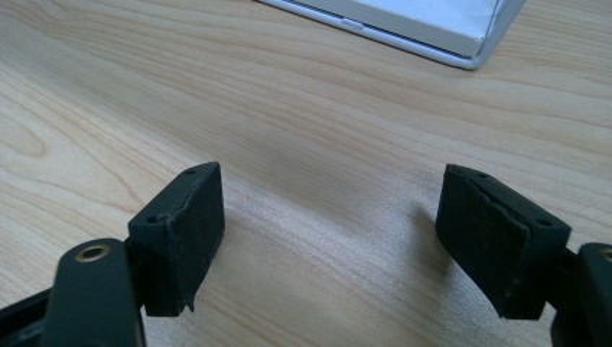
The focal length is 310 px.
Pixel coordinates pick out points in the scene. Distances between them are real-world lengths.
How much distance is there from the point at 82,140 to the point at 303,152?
86 mm

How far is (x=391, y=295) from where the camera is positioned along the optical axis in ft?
0.312

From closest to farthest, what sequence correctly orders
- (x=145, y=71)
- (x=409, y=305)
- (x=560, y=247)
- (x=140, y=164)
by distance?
(x=560, y=247) → (x=409, y=305) → (x=140, y=164) → (x=145, y=71)

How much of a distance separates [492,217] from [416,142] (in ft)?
0.184

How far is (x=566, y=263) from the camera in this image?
0.062 m

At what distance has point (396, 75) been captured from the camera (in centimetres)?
13.6

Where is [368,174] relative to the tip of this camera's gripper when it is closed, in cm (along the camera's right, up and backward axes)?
(1.4, 0.8, -0.2)

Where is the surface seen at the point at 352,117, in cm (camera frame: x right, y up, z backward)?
(1.9, 2.3, -12.6)

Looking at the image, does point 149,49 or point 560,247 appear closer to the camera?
point 560,247

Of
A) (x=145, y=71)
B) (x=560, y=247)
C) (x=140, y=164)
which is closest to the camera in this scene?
(x=560, y=247)

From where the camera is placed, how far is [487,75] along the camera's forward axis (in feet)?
0.448

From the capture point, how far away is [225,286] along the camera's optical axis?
0.096 m

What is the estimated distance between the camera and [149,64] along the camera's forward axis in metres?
0.140

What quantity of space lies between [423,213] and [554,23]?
0.128m

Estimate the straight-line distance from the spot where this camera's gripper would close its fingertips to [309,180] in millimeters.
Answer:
10

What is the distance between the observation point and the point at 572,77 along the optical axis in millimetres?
136

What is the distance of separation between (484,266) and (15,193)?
0.495ft

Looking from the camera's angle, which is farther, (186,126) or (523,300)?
(186,126)

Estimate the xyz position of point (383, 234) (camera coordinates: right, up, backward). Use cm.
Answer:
(2.6, -2.0, -10.4)

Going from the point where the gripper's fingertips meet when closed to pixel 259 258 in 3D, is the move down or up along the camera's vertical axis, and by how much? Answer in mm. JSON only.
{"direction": "down", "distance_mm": 19}

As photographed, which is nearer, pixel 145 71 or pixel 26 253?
pixel 26 253

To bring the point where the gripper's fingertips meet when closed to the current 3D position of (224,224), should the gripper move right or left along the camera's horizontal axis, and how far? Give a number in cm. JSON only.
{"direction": "left", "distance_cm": 3.6}

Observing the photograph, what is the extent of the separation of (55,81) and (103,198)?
0.066 m

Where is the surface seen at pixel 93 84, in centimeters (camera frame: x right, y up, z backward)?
(-9.1, 3.9, -13.4)

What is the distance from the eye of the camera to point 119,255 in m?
0.060

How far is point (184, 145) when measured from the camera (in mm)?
120

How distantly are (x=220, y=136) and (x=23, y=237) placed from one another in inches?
2.87
